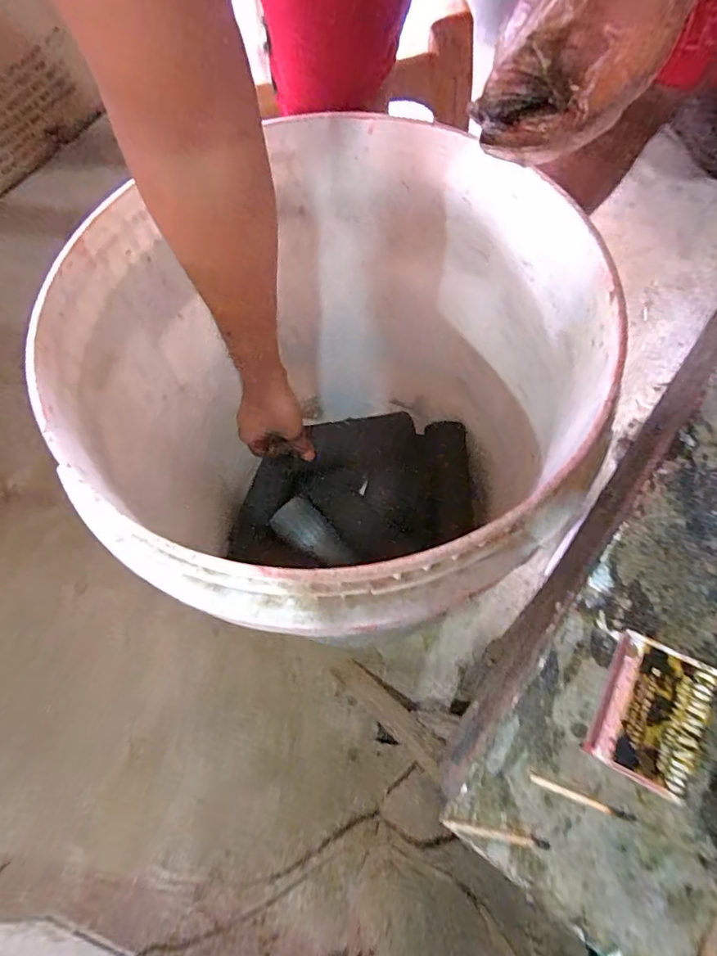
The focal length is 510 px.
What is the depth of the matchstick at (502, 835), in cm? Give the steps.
Edge pixels: (443, 825), (550, 847)
True size ~ 4.4 cm
Size in pixels = sqrt((550 - 443)**2 + (847 - 825)**2) = 109 px
Distance from the camera = focal length * true size / size in pixels = 510 * 4.4 / 109 = 20.6 cm
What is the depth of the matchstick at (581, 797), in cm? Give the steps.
Edge pixels: (528, 777), (632, 821)
True size ~ 4.6 cm
Size in pixels = sqrt((632 - 528)**2 + (821 - 777)**2) = 113 px
Distance from the camera = focal length * true size / size in pixels = 510 * 4.6 / 113 = 20.8 cm
